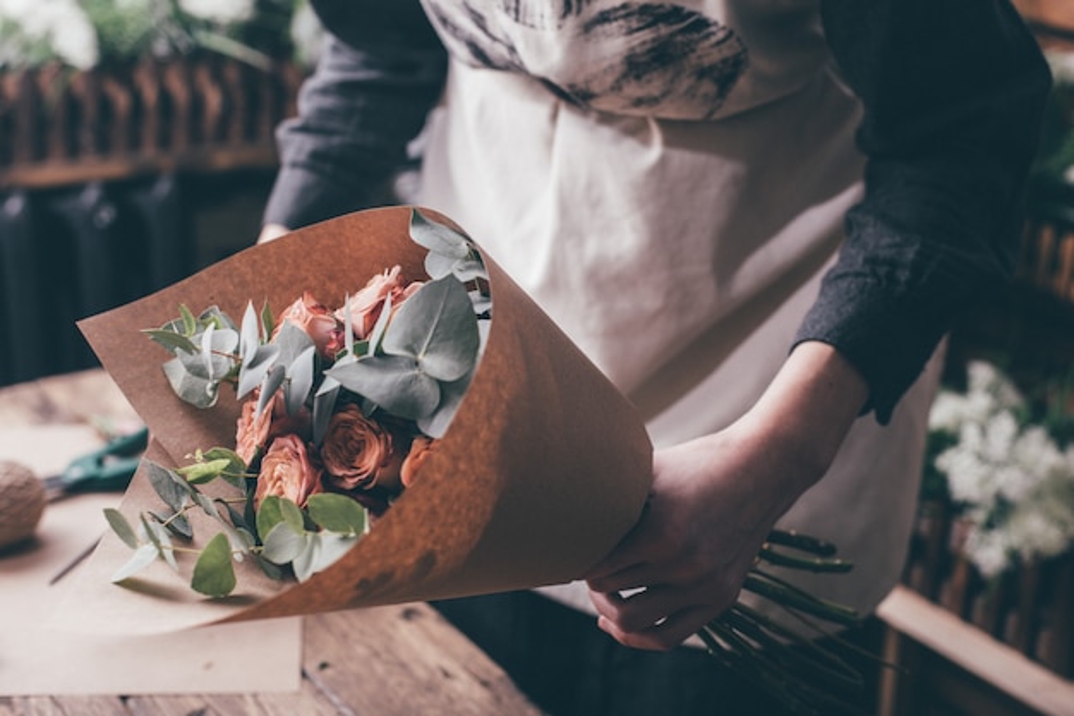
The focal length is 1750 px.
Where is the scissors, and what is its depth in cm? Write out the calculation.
Position in the image: (100, 467)
Opposite edges: (48, 495), (148, 442)
Apparent span = √((148 - 48)² + (495 - 442)²) = 113 px
True span ≈ 9.5 cm
Distance from the camera = focal length · true span / apparent span = 1750 · 9.5 / 113 = 147.1 cm
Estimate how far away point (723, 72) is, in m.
1.227
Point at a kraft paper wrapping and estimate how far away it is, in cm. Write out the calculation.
Position in the image: (464, 500)
Opposite edges: (150, 428), (649, 464)
Apparent span = √((649 - 150)² + (464 - 428)²) = 500 px
True span ≈ 28.7 cm
Distance from the camera = focal length · true span / apparent span = 1750 · 28.7 / 500 = 100.5 cm
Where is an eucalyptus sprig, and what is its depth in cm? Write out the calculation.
Position in the image: (239, 527)
Opposite edges: (108, 521), (362, 531)
Apparent span = √((362 - 108)² + (531 - 521)²) = 254 px
True span ≈ 14.5 cm
Distance from the camera = focal length · true span / apparent span = 1750 · 14.5 / 254 = 99.9 cm
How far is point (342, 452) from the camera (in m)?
1.006
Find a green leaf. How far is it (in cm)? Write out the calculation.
Position in the image: (390, 383)
Opposite edges: (330, 368), (438, 399)
Apparent span = √((438 - 330)² + (399 - 368)²) = 112 px
True span ≈ 6.3 cm
Distance from the camera = focal length · true span / apparent span = 1750 · 6.3 / 112 = 98.4 cm
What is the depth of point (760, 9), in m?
1.203
